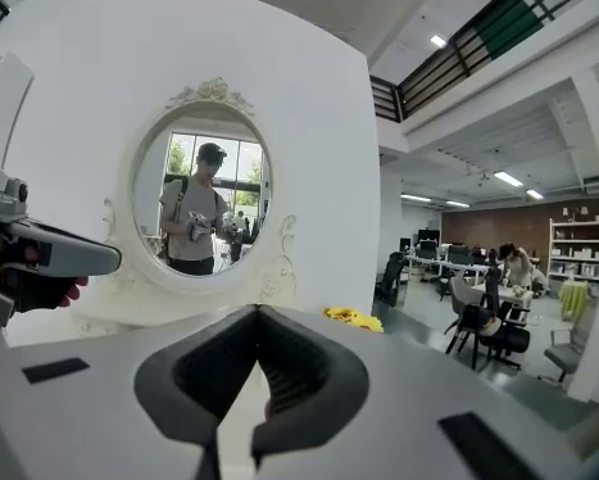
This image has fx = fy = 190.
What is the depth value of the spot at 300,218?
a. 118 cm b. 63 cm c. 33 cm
b.
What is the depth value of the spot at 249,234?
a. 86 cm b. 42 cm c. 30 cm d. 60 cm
d.
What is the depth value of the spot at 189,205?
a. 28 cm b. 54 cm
b.
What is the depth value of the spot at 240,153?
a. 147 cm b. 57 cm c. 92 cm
b.
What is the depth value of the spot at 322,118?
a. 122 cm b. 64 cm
b.
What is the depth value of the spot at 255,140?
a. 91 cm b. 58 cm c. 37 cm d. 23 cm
b.
